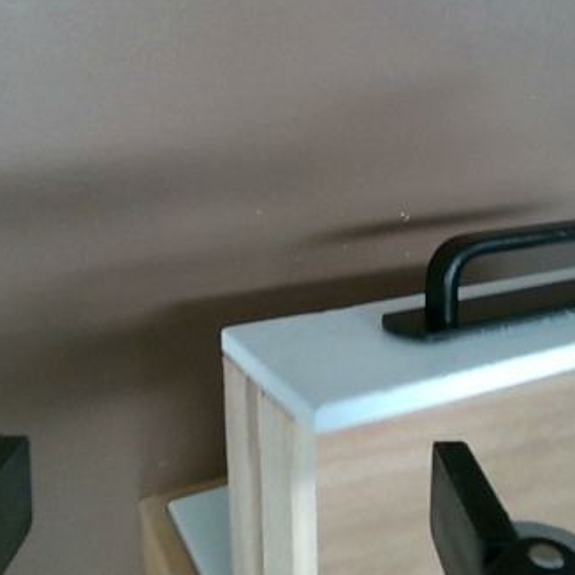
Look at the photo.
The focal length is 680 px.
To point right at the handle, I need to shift 3 in right and 1 in up.
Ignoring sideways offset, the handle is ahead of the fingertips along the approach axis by 5 in.
